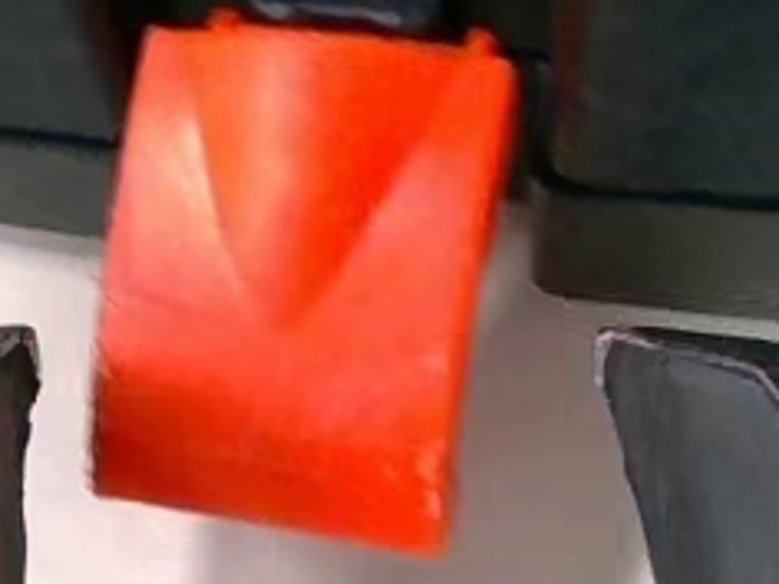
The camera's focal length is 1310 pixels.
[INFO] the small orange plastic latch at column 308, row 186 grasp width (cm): 3
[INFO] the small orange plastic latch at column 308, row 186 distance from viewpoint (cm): 10
